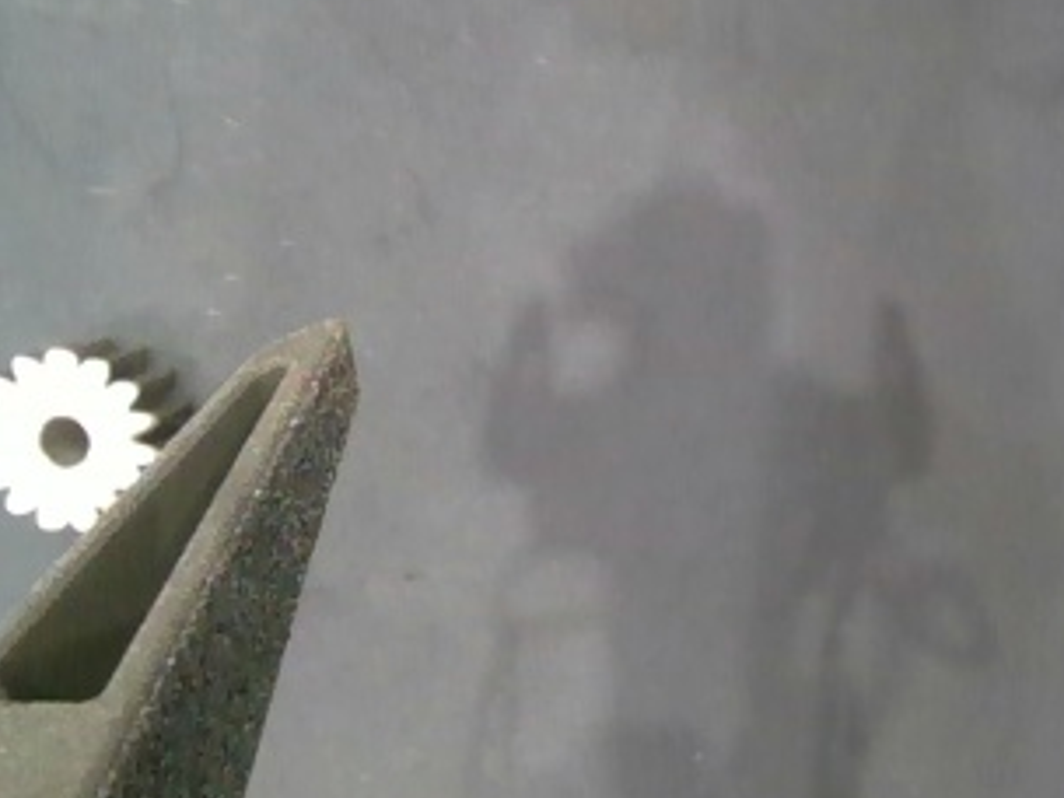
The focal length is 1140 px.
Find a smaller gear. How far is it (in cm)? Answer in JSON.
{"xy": [82, 418], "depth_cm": 30.9}
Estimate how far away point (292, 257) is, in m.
0.334
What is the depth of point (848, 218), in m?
0.338
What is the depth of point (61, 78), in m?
0.322
